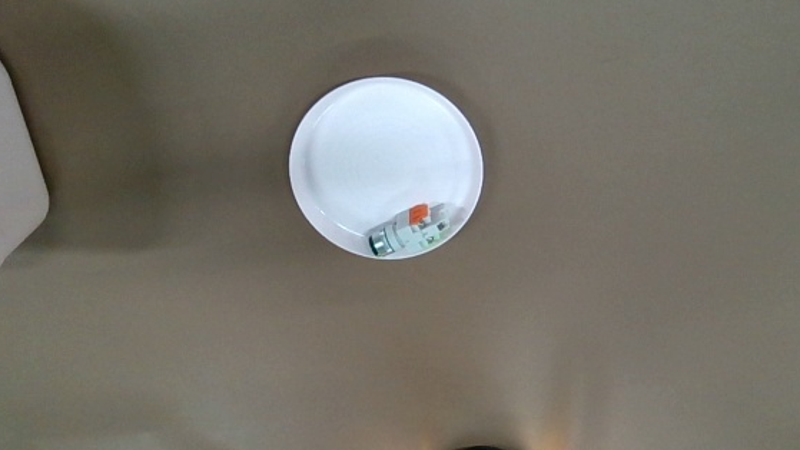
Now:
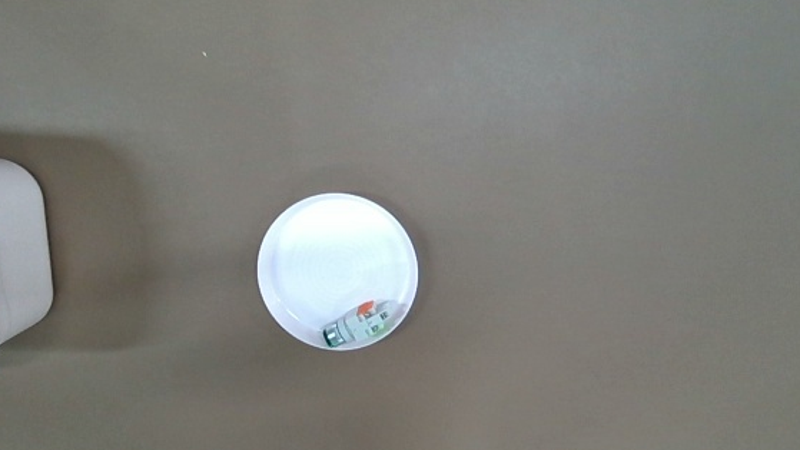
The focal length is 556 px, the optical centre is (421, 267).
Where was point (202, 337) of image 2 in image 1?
[229, 240]
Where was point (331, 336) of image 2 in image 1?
[378, 244]
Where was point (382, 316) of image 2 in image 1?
[440, 226]
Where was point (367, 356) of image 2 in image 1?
[418, 264]
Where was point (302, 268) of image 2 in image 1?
[343, 166]
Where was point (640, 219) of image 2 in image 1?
[762, 114]
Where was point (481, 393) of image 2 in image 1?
[541, 300]
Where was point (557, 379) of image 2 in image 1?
[626, 288]
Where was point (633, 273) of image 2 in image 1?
[737, 177]
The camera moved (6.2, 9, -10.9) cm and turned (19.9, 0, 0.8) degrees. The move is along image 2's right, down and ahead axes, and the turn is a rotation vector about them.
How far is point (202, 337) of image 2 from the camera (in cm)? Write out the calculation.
In image 1: (229, 240)
Lens distortion: small
With the camera's turn undone = (229, 240) rotated by (-19.9, 0, -0.8) degrees = (221, 441)
Parallax in y = 441 - 337 = 104 px
Pixels from centre = 441 - 267 = 174 px
Depth = (focal length * move down - pixels from centre * move ahead) / parallax = (556 * 9 - 174 * (-10.9)) / 104 = (5004 - (-1896.6)) / 104 = 6900.6 / 104 = 66.4 cm
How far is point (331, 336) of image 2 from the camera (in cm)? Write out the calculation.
In image 1: (378, 244)
Lens distortion: small
With the camera's turn undone = (378, 244) rotated by (-19.9, 0, -0.8) degrees = (377, 443)
Parallax in y = 443 - 336 = 107 px
Pixels from centre = 443 - 267 = 176 px
Depth = (focal length * move down - pixels from centre * move ahead) / parallax = (556 * 9 - 176 * (-10.9)) / 107 = (5004 - (-1918.4)) / 107 = 6922.4 / 107 = 64.7 cm
